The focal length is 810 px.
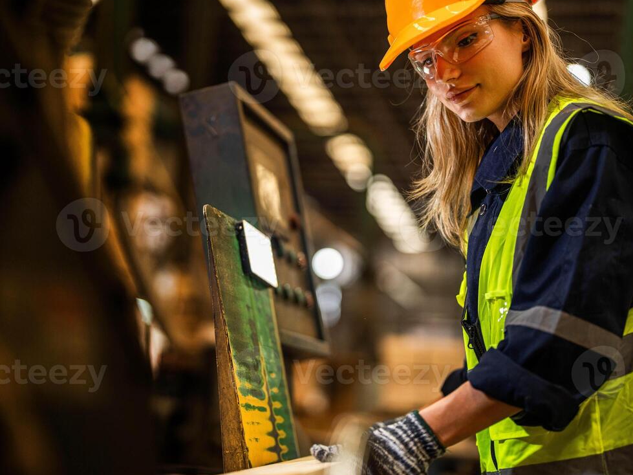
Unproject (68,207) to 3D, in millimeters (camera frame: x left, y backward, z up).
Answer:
(343, -1119, 42)

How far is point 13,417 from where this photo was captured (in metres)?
0.96

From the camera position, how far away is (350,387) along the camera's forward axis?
999cm

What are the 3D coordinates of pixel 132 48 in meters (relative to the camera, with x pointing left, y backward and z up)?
(2.35, -10.38, 2.42)

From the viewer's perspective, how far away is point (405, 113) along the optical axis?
13.0 metres

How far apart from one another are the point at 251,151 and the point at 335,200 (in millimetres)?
15964

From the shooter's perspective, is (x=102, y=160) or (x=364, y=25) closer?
(x=102, y=160)

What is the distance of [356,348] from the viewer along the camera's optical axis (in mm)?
13203

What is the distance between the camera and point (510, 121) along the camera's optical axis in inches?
73.2

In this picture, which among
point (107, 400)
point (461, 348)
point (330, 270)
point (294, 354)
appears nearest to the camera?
point (107, 400)

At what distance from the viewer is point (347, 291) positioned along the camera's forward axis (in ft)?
75.2

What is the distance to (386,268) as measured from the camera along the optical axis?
2443cm

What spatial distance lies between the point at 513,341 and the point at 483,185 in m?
0.50

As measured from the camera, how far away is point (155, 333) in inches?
155

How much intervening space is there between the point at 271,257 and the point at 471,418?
1.04m

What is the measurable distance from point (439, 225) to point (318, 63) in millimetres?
8586

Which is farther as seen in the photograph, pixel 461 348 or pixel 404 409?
pixel 461 348

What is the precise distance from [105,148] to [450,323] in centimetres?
2051

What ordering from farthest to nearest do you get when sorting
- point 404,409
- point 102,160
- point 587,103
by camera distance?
point 404,409 > point 102,160 > point 587,103

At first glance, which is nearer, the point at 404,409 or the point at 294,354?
the point at 294,354

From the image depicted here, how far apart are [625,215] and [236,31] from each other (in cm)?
922

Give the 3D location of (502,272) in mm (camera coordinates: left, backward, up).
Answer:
(-378, -1668, -72)

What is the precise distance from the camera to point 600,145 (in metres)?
1.55
